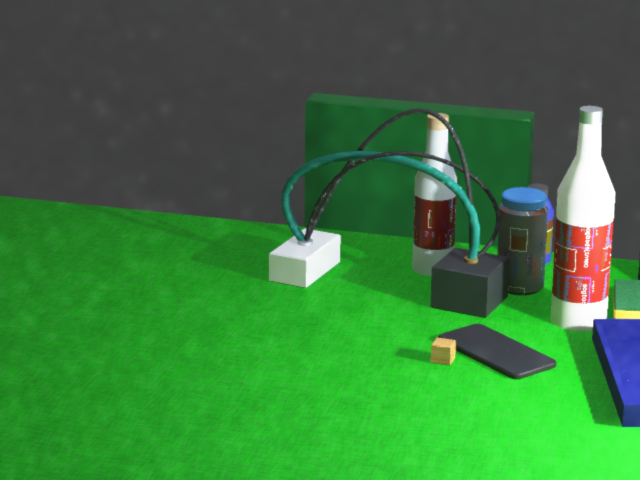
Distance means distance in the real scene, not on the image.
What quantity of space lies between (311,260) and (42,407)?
1.732 feet

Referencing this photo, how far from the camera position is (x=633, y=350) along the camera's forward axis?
2.692 meters

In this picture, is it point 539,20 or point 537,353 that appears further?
point 539,20

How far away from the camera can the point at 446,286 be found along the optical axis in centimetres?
280.5

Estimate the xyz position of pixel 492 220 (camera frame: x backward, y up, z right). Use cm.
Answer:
(-480.3, 4.6, 40.5)

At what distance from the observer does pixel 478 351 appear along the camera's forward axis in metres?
2.671

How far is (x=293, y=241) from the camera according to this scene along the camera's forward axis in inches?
115.69

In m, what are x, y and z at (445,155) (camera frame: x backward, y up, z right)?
(-2.895, 0.120, 0.178)

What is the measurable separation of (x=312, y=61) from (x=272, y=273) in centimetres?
350.9

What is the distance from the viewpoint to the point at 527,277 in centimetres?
285.9

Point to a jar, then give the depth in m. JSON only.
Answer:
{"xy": [524, 238], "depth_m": 2.838}

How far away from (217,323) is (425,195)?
36.3cm

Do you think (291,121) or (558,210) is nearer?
(558,210)

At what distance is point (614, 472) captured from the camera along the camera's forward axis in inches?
93.36

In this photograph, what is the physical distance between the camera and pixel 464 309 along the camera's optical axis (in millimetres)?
2804

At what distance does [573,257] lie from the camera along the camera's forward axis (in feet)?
8.938

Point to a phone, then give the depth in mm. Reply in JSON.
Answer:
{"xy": [499, 351], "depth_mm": 2671}

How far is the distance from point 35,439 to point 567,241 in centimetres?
76.4

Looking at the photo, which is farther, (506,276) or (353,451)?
(506,276)
